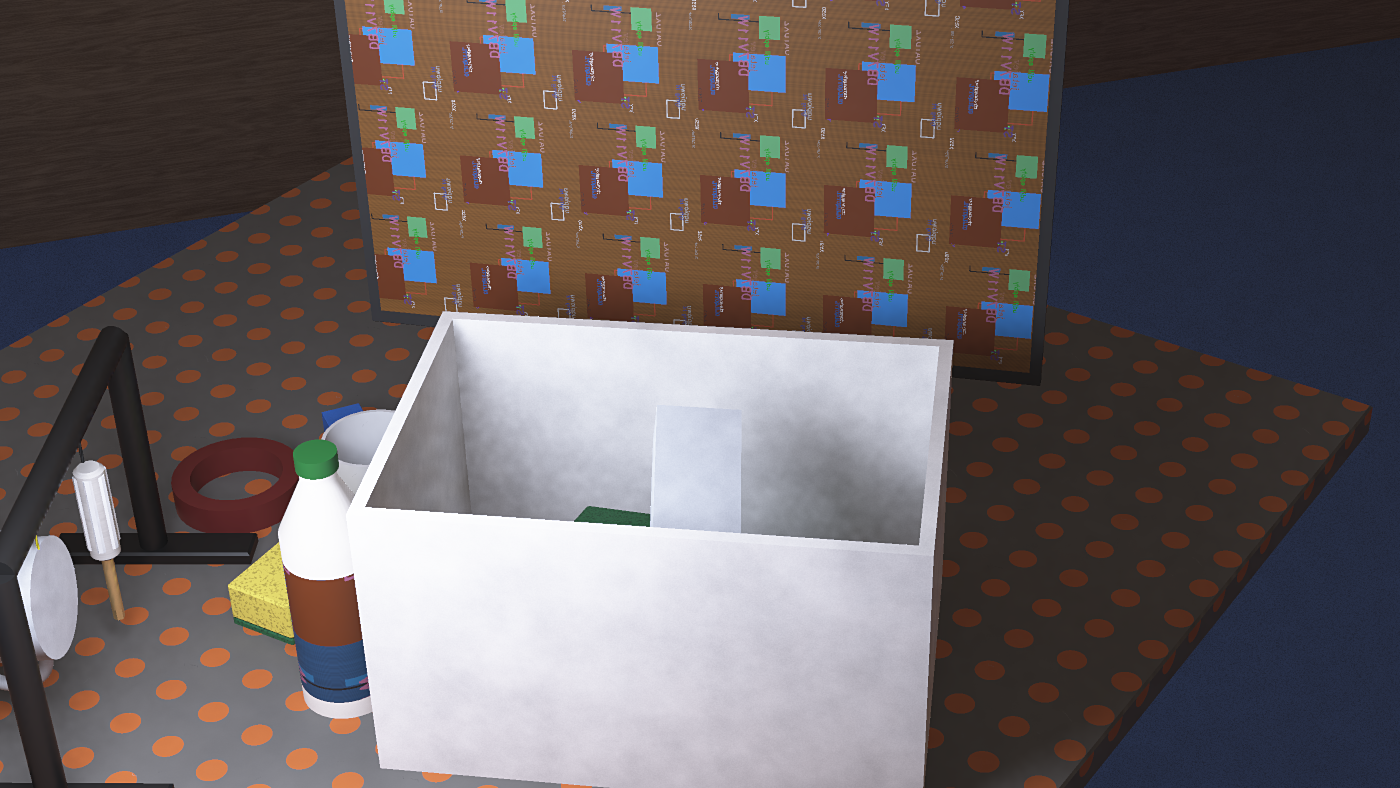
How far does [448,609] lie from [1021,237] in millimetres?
514

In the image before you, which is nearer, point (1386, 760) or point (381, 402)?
point (381, 402)

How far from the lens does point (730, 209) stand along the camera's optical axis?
166.5 cm

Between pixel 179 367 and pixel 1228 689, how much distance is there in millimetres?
1548

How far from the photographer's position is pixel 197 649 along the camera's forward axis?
1648mm

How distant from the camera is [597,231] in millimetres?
1701

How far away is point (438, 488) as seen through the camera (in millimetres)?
1609

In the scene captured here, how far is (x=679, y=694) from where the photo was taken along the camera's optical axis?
4.778 ft

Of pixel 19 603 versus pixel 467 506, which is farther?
pixel 467 506

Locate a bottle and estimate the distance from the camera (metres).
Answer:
[324, 586], 1.513 metres

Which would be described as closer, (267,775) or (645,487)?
(267,775)

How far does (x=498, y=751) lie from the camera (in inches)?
59.39

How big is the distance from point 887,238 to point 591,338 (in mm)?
238

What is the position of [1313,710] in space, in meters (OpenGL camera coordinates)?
(0.806, -0.416, -2.863)

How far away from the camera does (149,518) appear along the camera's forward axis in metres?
1.718

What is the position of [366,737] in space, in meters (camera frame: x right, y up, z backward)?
(-0.239, -0.246, -1.561)

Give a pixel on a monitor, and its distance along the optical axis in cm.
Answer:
[714,164], 164.7 cm

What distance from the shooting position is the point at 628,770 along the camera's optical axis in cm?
150.0

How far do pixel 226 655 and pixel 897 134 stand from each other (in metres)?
0.635
